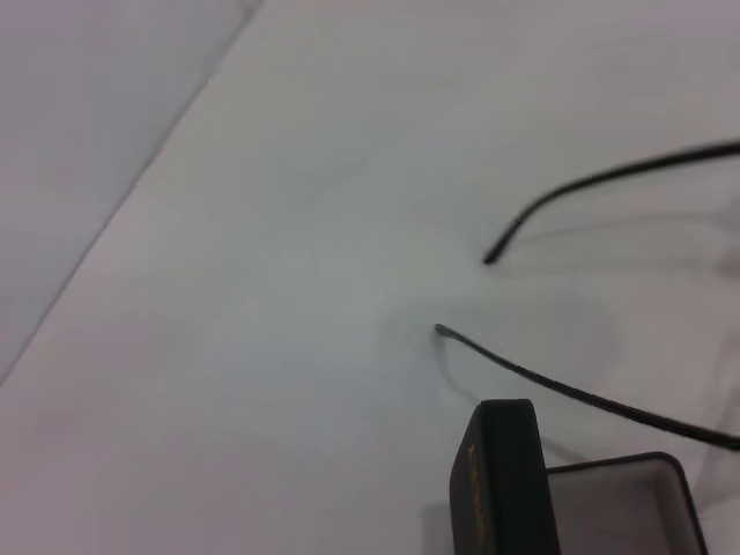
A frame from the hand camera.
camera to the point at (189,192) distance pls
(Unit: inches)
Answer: about 16.8 in
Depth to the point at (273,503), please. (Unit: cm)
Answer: about 33.8 cm
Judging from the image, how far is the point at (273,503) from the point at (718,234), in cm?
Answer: about 25.3 cm
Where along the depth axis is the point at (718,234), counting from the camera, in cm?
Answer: about 34.9 cm
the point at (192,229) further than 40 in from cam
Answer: no
